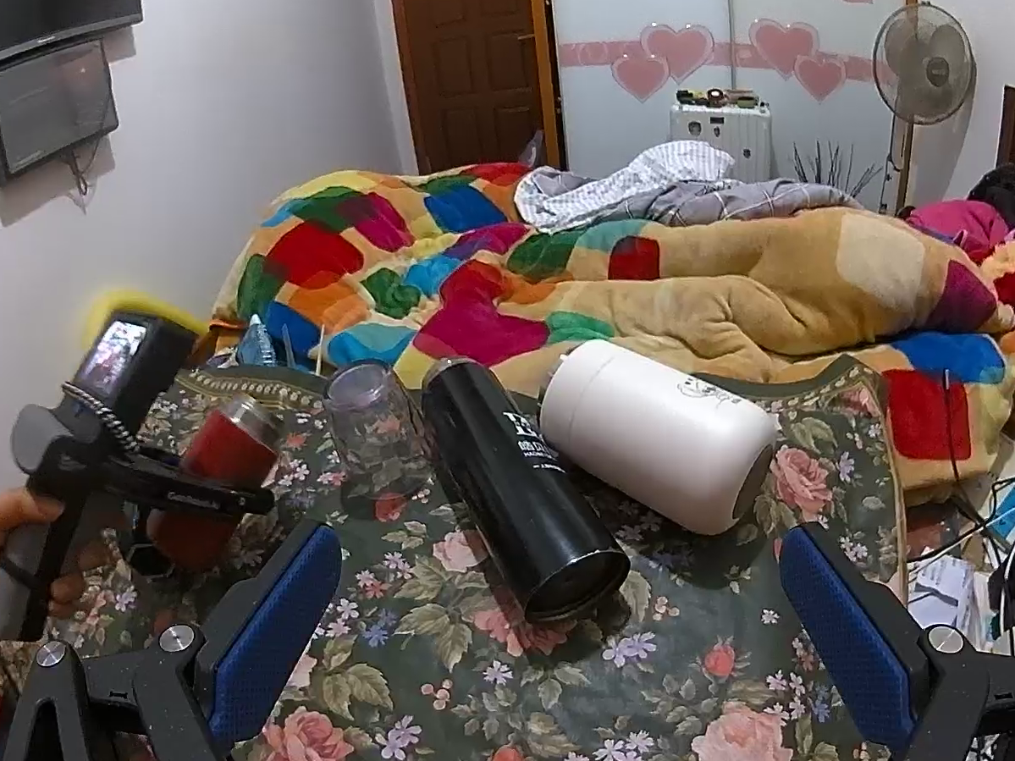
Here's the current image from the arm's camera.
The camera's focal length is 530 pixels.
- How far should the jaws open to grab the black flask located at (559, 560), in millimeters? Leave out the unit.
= 60
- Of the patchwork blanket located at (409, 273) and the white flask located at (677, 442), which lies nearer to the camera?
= white flask
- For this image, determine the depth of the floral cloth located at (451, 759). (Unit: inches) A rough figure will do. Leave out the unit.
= 9
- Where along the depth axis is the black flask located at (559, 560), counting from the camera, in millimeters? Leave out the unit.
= 244
